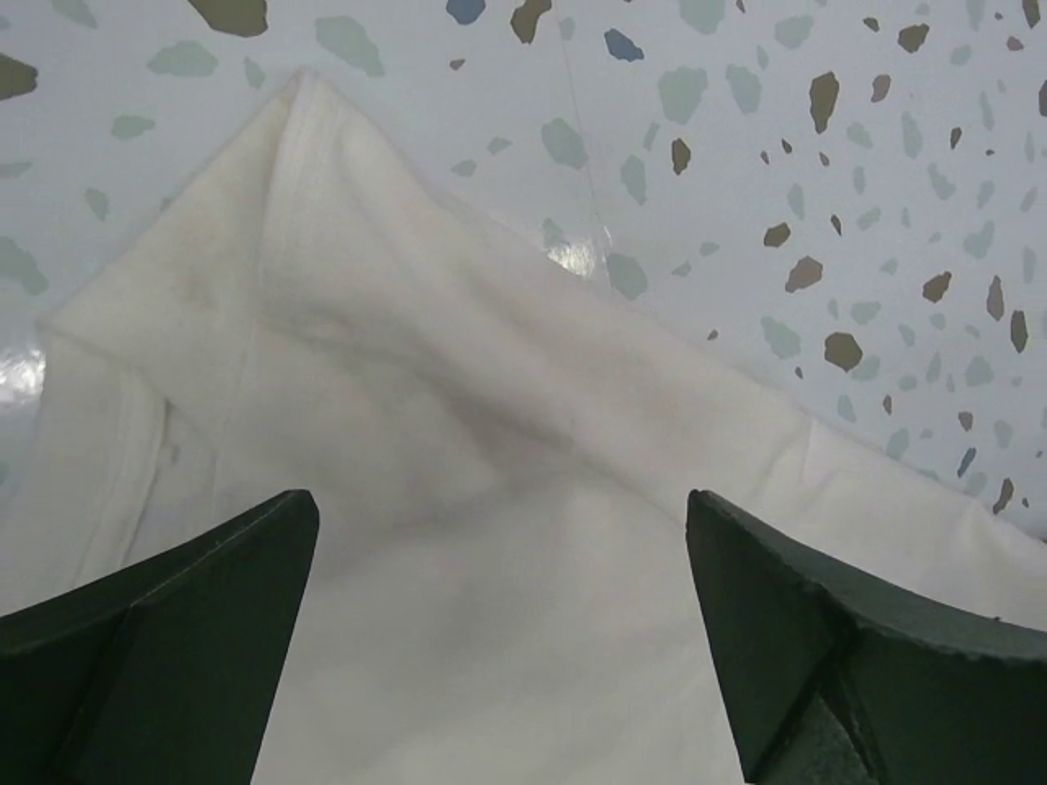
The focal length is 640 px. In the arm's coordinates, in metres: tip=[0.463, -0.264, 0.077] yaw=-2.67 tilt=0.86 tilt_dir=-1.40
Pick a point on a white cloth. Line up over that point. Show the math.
White cloth: at (499, 437)
Spot straight below the gripper: (440, 465)
Error right in the image ≈ 0.021 m
Error up in the image ≈ 0.008 m
Image right, in the arm's axes = (cos(yaw), sin(yaw)) = (cos(-2.67), sin(-2.67)) = (-0.891, -0.454)
Image up, in the arm's axes = (-sin(yaw), cos(yaw)) = (0.454, -0.891)
Move = error right · image right + error up · image up = 0.021 · (-0.891, -0.454) + 0.008 · (0.454, -0.891) = (-0.015, -0.017) m
Target = tip + move = (0.463, -0.264) + (-0.015, -0.017) = (0.448, -0.281) m
Distance to move = √((-0.015)² + (-0.017)²) = 0.023 m
Lined up already (within 0.02 m)? 0.023 ≥ 0.02, so no
